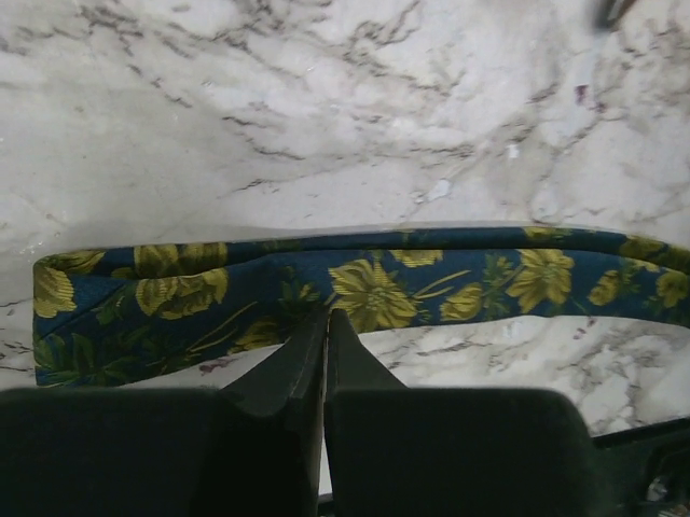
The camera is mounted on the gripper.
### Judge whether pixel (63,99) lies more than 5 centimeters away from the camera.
yes

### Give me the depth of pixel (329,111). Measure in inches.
5.8 inches

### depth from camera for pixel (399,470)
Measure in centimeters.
3.1 centimeters

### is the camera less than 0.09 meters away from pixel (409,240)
no

